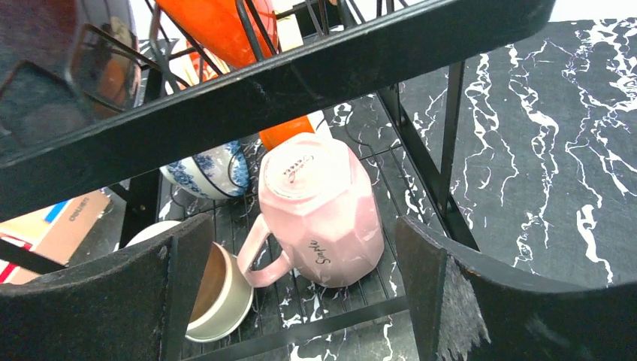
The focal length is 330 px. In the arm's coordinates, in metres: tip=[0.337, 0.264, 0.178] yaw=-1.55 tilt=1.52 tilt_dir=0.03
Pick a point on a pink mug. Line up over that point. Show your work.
Pink mug: at (319, 208)
Where the gripper would land: (358, 315)
Error right in the image ≈ 0.001 m
Error up in the image ≈ 0.026 m
Image right, in the arm's axes = (cos(yaw), sin(yaw)) = (cos(-1.55), sin(-1.55)) = (0.021, -1.000)
Image up, in the arm's axes = (-sin(yaw), cos(yaw)) = (1.000, 0.021)
Move = error right × image right + error up × image up = 0.001 × (0.021, -1.000) + 0.026 × (1.000, 0.021) = (0.026, 0.000) m
Goal = tip + move = (0.337, 0.264) + (0.026, 0.000) = (0.363, 0.264) m
Length of the move = √(0.026² + 0.000²) = 0.026 m
Lined up to begin with (within 0.02 m)? 0.026 ≥ 0.02, so no
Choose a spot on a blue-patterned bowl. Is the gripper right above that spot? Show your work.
Blue-patterned bowl: at (218, 165)
Where the gripper would land: (358, 315)
Error right in the image ≈ -0.142 m
Error up in the image ≈ 0.170 m
Image right, in the arm's axes = (cos(yaw), sin(yaw)) = (cos(-1.55), sin(-1.55)) = (0.021, -1.000)
Image up, in the arm's axes = (-sin(yaw), cos(yaw)) = (1.000, 0.021)
Move = error right × image right + error up × image up = -0.142 × (0.021, -1.000) + 0.170 × (1.000, 0.021) = (0.167, 0.146) m
Goal = tip + move = (0.337, 0.264) + (0.167, 0.146) = (0.504, 0.410) m
Length of the move = √(0.167² + 0.146²) = 0.222 m
Lined up (within 0.02 m)? 0.222 ≥ 0.02, so no
